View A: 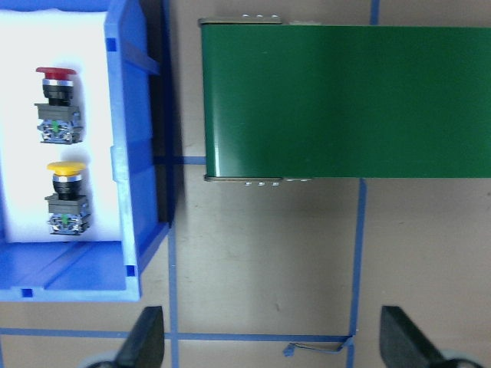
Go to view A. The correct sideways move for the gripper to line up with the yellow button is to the left.
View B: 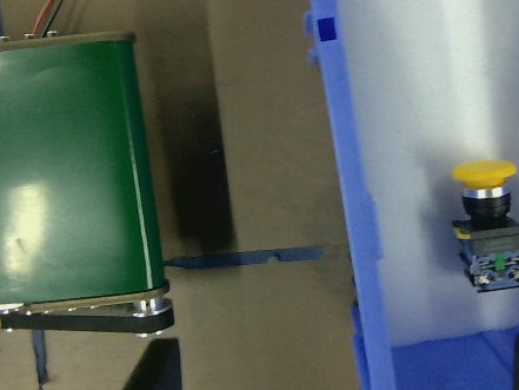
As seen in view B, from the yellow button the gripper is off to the left.
